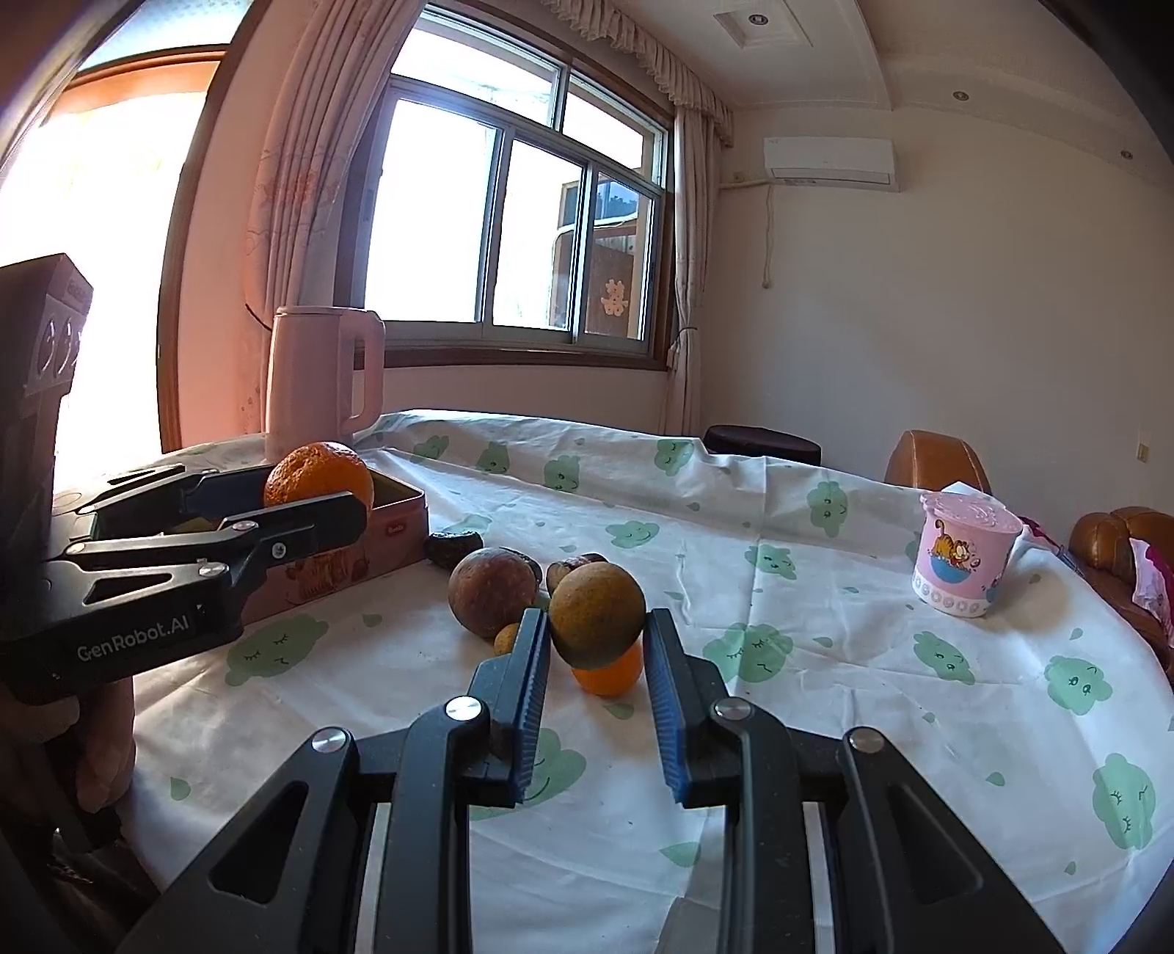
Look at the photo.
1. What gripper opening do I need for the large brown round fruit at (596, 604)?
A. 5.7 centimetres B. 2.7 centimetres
B. 2.7 centimetres
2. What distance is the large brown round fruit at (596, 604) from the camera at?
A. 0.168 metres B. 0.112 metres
B. 0.112 metres
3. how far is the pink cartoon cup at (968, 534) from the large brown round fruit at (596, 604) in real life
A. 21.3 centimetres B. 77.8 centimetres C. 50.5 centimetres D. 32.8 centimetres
D. 32.8 centimetres
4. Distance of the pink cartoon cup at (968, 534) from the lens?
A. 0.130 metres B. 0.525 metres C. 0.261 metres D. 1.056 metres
C. 0.261 metres
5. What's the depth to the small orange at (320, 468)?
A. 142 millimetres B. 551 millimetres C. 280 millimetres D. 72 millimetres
A. 142 millimetres
